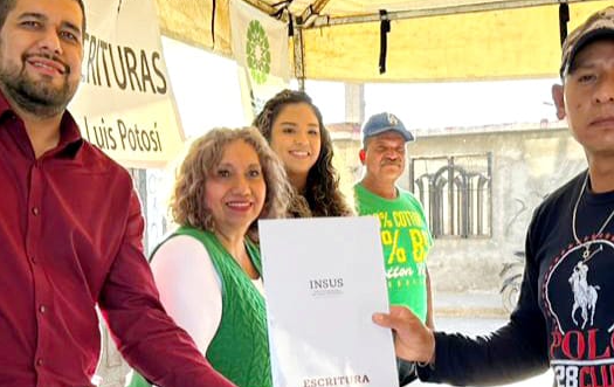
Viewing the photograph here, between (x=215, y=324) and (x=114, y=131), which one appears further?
(x=114, y=131)

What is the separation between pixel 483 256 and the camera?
43.1ft

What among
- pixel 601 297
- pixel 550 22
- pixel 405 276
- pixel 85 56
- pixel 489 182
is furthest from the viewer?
pixel 489 182

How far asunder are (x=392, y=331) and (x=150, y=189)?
7007 mm

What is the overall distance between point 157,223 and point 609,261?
25.2 ft

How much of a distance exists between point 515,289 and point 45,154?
35.5 feet

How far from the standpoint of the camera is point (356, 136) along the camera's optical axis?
13741 millimetres

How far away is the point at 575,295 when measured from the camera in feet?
4.80

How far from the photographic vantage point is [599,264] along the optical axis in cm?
143

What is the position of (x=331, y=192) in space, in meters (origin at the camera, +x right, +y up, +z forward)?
(0.09, 0.00, 3.23)

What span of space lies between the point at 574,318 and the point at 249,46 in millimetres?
2755

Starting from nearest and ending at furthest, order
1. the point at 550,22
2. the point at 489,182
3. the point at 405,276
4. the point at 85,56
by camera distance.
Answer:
the point at 85,56 < the point at 405,276 < the point at 550,22 < the point at 489,182

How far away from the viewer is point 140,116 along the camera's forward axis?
3.02 meters

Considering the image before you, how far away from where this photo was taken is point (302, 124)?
10.3ft

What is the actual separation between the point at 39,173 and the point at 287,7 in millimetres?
2870

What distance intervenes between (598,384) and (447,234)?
12.1 meters

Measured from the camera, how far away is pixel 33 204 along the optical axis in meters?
1.62

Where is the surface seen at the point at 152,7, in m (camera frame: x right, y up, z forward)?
(-0.56, 0.67, 3.13)

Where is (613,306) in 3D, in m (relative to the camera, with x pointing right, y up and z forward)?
(0.49, -0.19, 1.40)

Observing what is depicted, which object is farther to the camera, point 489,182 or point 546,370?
point 489,182

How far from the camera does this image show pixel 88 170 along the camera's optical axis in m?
1.79

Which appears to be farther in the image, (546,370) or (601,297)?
(546,370)

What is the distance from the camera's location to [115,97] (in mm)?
2874
